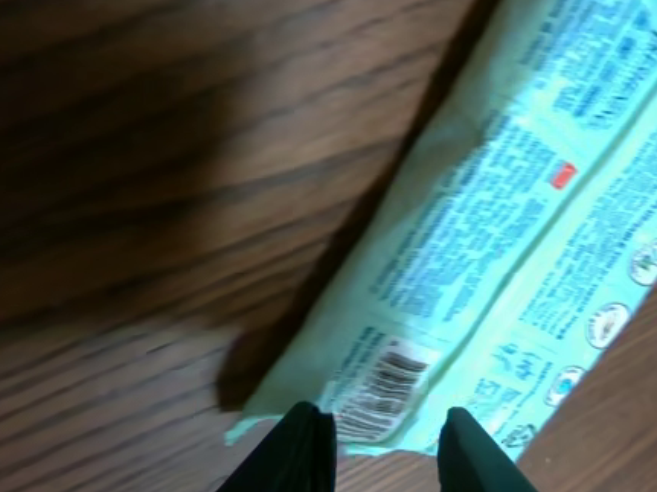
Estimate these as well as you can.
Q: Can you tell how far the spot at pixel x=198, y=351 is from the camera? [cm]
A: Close to 11 centimeters.
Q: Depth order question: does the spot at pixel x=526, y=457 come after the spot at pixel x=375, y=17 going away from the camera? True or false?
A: true
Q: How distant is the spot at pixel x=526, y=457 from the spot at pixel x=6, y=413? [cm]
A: ~15 centimeters
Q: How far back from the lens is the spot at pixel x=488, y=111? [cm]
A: It's roughly 9 centimeters from the lens.
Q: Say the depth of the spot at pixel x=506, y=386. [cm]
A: Maybe 11 centimeters.
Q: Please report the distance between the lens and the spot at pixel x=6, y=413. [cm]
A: Roughly 10 centimeters.
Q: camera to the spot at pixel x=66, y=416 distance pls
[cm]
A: 10 centimeters, roughly.
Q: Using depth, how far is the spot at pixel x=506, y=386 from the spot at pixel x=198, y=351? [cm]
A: My estimate is 7 centimeters.
